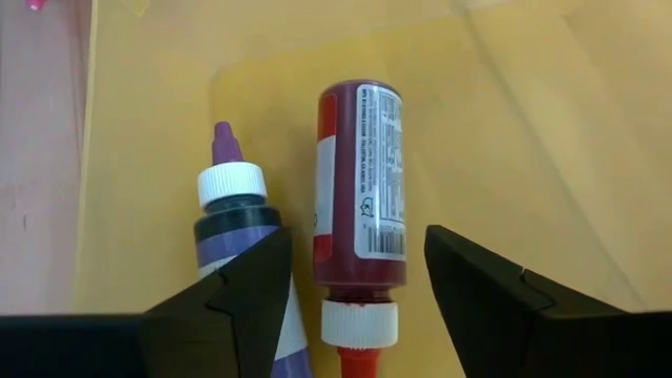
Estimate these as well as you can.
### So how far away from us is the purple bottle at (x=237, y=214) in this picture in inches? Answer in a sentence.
The camera sees the purple bottle at (x=237, y=214) at a depth of 5.1 inches.

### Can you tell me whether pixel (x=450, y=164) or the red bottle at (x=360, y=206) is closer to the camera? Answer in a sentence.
Of the two, pixel (x=450, y=164) and the red bottle at (x=360, y=206), the one nearest the camera is the red bottle at (x=360, y=206).

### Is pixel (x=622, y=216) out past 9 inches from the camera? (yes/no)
no

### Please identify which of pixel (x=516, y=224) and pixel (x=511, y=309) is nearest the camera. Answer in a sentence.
Of pixel (x=511, y=309) and pixel (x=516, y=224), the one nearer the lens is pixel (x=511, y=309).

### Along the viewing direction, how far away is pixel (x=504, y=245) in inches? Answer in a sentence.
Along the camera's viewing axis, pixel (x=504, y=245) is 5.6 inches out.

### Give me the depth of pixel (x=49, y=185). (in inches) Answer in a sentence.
Seen from the camera, pixel (x=49, y=185) lies at a depth of 7.2 inches.

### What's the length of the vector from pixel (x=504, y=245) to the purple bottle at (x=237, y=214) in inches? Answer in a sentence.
The straight-line distance between pixel (x=504, y=245) and the purple bottle at (x=237, y=214) is 4.3 inches.

